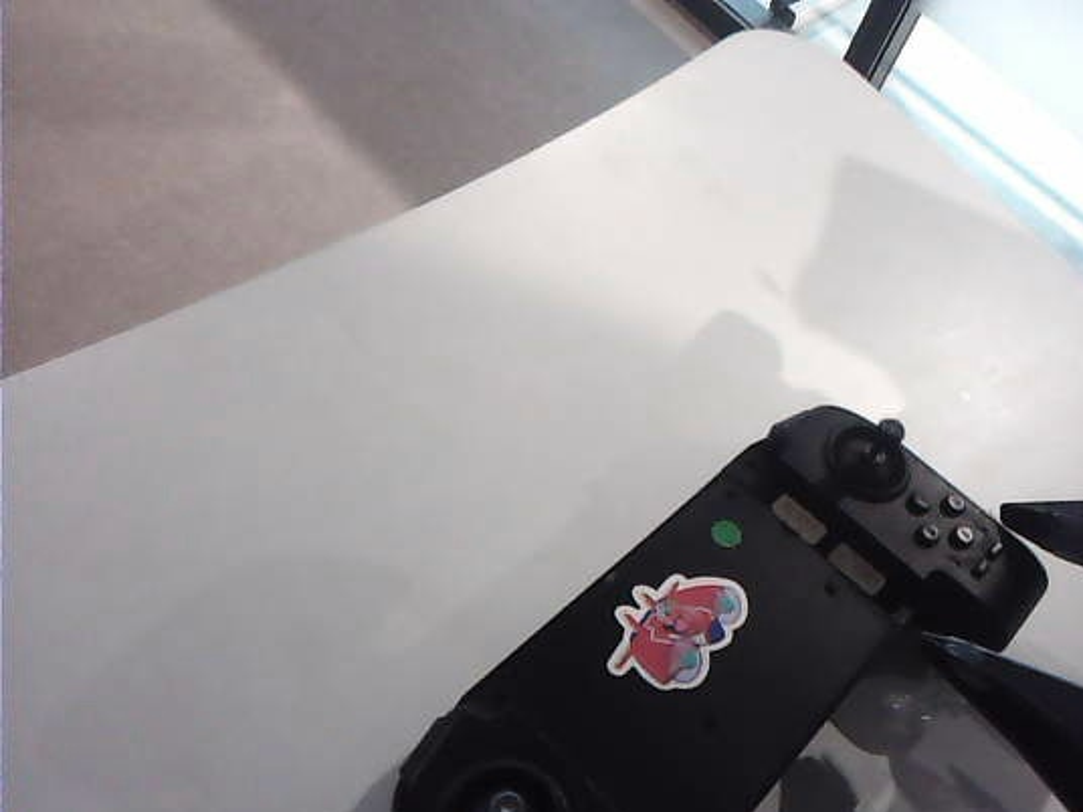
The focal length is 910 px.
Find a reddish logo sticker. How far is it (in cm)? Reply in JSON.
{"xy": [679, 621], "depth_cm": 28.6}
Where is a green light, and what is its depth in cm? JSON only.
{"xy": [724, 534], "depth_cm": 30.6}
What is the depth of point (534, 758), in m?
0.247
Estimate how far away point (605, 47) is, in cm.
158.4
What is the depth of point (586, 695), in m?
0.266
